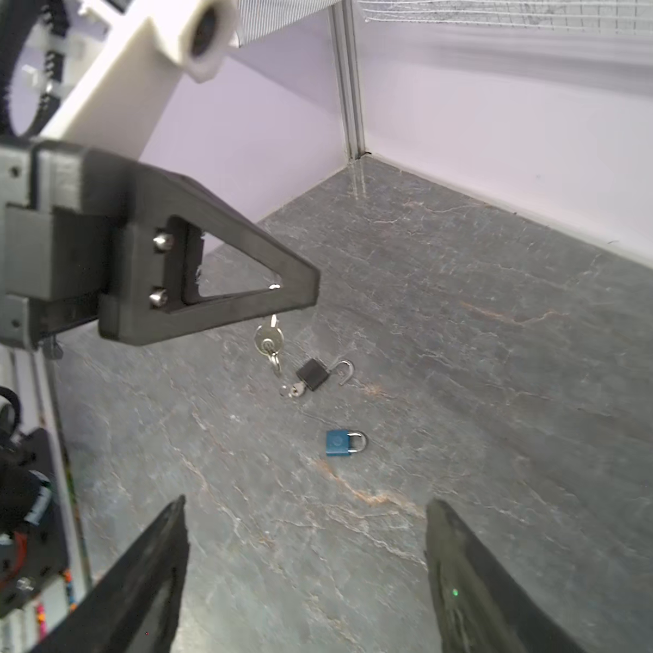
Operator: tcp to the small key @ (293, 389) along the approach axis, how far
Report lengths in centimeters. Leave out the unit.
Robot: 30.3
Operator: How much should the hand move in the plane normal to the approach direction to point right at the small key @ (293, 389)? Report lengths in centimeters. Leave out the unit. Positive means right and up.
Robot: (-1.2, -19.4)
